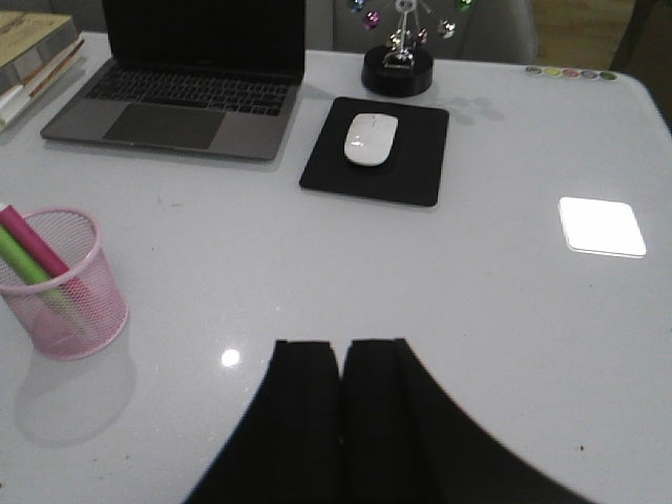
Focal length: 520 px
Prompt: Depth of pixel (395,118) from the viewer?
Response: I'd estimate 28.3 in.

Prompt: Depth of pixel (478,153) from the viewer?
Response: I'd estimate 26.2 in.

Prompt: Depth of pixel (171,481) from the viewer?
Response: I'd estimate 14.9 in.

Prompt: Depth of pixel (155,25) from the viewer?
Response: I'd estimate 30.4 in.

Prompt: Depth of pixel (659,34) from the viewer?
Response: I'd estimate 55.6 in.

